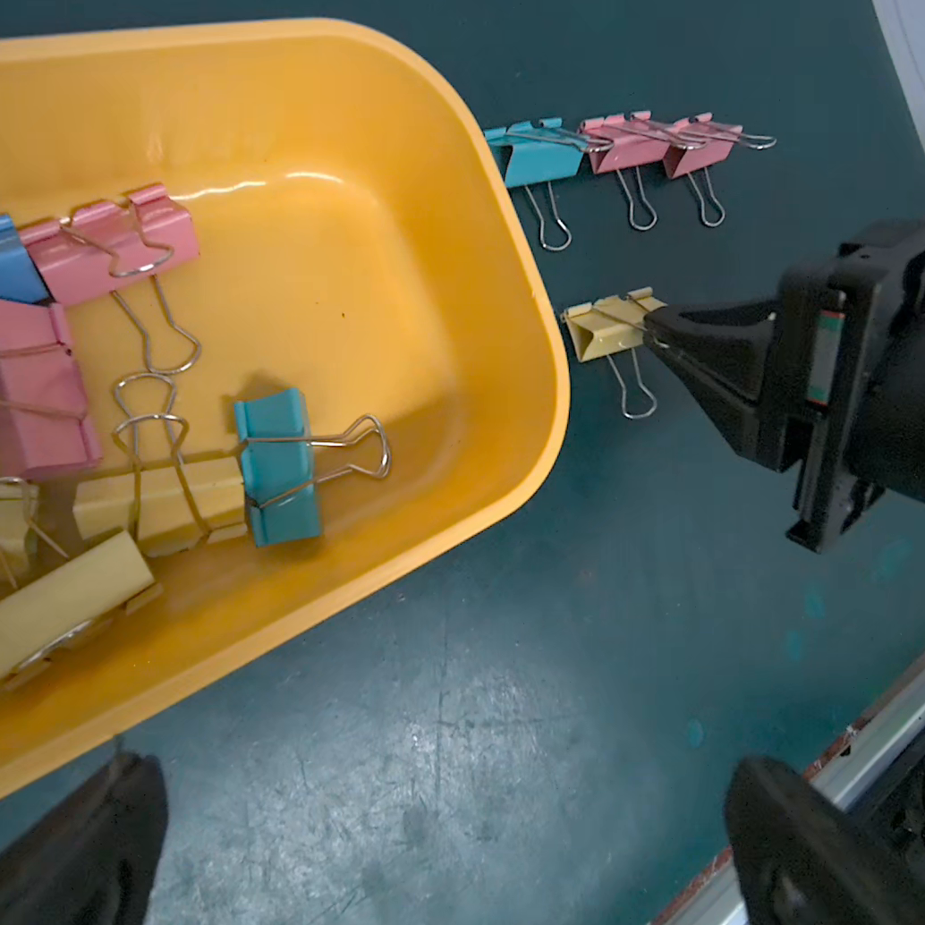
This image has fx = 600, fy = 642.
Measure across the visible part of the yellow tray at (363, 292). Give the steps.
Actual span ≈ 16.5 cm
Edge pixels: (42, 38), (96, 745)
Span in pixels = √((96 - 42)² + (745 - 38)²) = 709 px
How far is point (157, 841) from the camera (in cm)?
9.6
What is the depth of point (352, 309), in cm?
24.7
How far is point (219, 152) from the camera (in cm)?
21.9
